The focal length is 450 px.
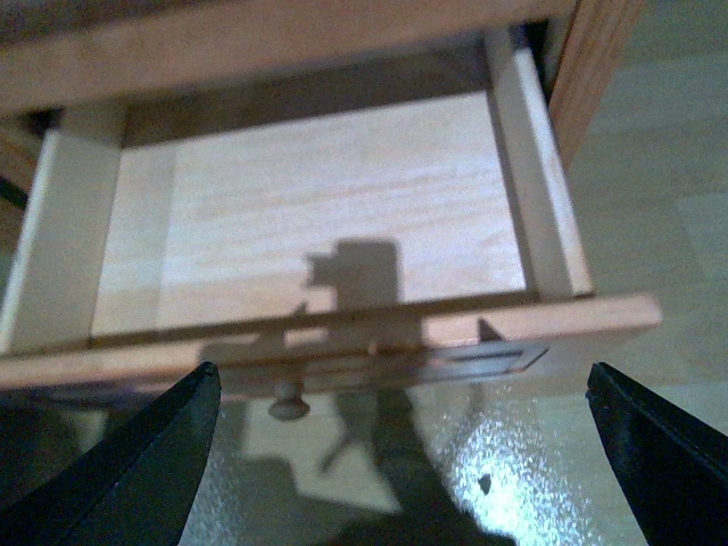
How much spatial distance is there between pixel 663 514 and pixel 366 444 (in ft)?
1.743

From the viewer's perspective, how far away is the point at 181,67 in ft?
0.869

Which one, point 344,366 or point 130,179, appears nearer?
point 344,366

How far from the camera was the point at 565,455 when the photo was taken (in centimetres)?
54.4

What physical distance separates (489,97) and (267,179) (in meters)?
0.193

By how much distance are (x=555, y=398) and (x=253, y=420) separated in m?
0.395

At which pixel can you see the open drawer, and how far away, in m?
[536, 226], 0.292 m

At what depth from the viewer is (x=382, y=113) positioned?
37.9cm

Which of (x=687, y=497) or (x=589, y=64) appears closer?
(x=687, y=497)

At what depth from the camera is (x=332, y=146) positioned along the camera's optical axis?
0.375 metres

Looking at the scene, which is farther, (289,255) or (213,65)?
(289,255)

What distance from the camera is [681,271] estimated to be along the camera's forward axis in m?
0.600

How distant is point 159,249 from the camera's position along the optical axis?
1.200ft

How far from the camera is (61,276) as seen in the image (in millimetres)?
326

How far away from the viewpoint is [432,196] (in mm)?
345

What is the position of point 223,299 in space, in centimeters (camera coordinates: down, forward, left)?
(1.6, 34.3, 10.7)

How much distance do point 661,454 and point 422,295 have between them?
244 mm

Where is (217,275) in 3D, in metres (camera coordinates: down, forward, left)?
(-0.002, 0.351, 0.113)
